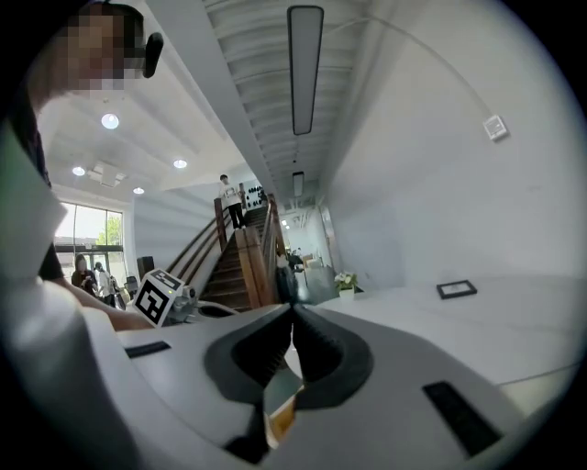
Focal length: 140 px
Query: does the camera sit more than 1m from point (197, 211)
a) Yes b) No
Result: a
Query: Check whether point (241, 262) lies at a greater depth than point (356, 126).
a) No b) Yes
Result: a
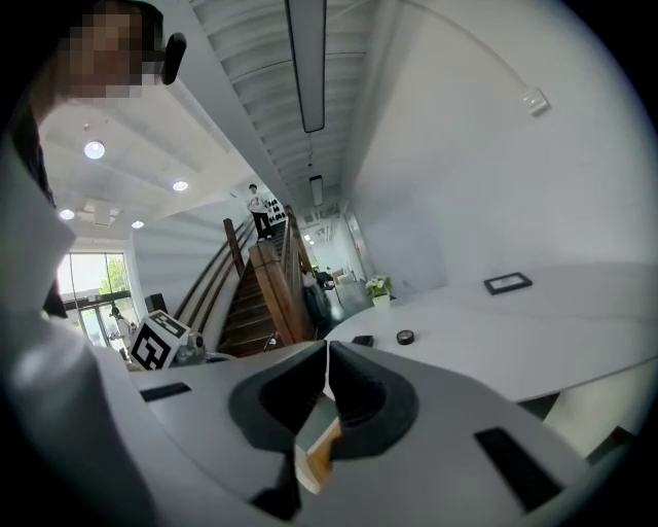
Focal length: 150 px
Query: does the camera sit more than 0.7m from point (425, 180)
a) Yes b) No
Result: a
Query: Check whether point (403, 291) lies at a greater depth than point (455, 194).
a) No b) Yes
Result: b
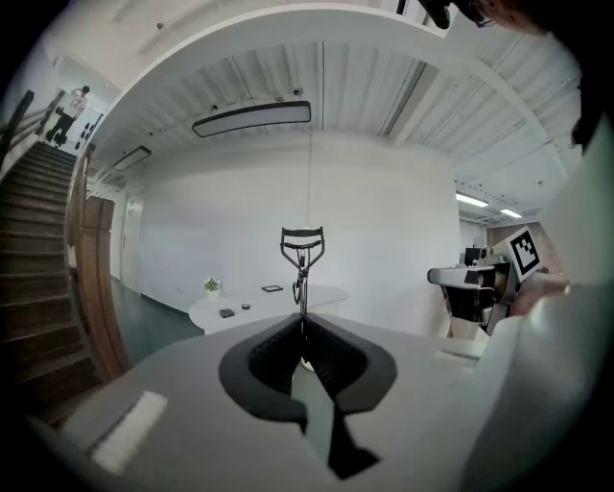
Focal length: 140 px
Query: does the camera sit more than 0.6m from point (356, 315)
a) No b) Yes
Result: b
